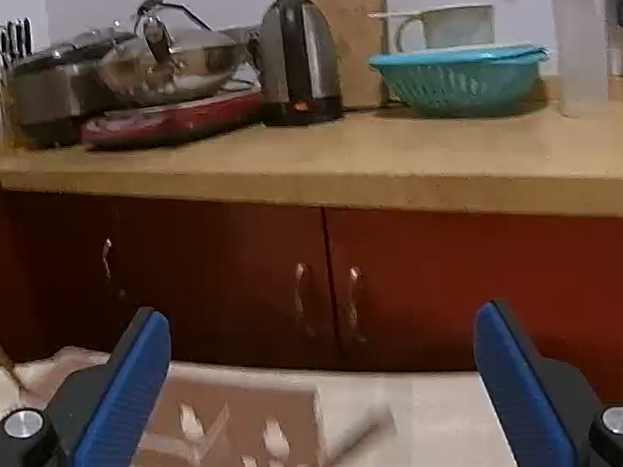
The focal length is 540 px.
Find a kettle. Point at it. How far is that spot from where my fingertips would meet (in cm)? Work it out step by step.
Where the fingertips would meet: pixel (324, 326), depth ≈ 12.9 cm
Kettle: pixel (298, 54), depth ≈ 89.4 cm
Ahead = object depth - fingertip depth = 89.4 - 12.9 = 76.5 cm
Right of the fingertips ≈ -3.8 cm
Down from the fingertips ≈ -25.0 cm
Total distance = √(ahead² + right² + down²) = √(76.5² + (-3.8)² + (-25.0)²) = 80.6 cm
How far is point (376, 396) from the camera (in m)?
0.49
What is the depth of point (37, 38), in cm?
157.8
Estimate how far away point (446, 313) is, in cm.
57.5
